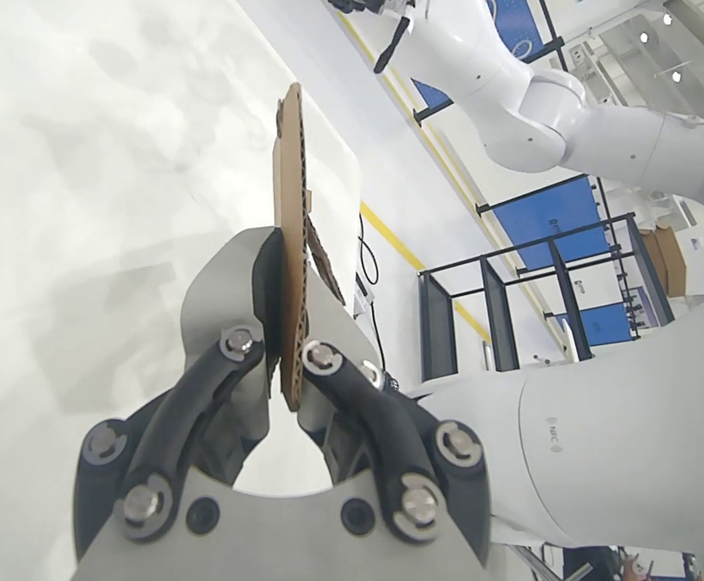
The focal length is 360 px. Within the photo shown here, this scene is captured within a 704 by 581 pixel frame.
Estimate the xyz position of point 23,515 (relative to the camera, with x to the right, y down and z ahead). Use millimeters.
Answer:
(-180, 128, 173)

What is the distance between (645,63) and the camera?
182.33 inches

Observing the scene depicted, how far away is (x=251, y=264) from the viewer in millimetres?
108

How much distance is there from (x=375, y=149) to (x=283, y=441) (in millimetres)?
2310

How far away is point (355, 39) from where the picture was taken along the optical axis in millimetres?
2758

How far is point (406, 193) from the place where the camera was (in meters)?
2.587

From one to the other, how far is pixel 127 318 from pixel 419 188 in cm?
278.2

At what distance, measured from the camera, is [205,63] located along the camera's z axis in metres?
0.382

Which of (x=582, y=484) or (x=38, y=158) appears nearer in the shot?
(x=38, y=158)

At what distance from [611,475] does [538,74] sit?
445mm

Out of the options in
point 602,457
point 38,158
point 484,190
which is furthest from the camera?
point 484,190

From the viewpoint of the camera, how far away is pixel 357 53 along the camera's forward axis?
2701 mm

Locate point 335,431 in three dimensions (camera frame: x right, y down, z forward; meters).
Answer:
(-0.004, 0.033, 0.087)

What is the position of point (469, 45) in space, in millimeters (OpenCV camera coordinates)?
(121, -249, 368)

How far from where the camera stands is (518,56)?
2731mm

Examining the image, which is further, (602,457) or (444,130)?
(444,130)

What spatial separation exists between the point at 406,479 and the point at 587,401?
469 millimetres

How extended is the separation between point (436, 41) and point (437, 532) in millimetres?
414

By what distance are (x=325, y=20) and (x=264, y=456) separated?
2.914 metres

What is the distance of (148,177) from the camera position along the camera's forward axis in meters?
0.288

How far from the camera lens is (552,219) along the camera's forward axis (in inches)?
149.01

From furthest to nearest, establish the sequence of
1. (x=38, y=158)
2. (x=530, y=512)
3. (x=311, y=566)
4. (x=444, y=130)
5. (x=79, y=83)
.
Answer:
(x=444, y=130) → (x=530, y=512) → (x=79, y=83) → (x=38, y=158) → (x=311, y=566)

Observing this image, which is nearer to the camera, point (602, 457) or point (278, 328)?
point (278, 328)
